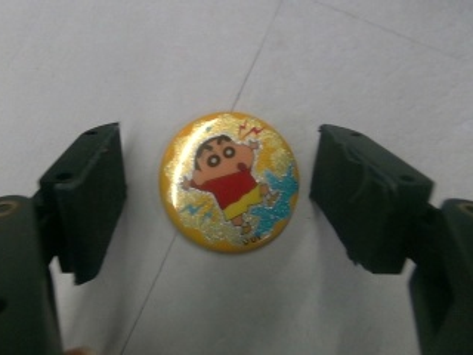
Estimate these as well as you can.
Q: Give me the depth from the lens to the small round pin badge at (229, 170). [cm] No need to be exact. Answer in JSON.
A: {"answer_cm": 10}
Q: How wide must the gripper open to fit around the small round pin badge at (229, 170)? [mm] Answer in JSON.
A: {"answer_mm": 43}
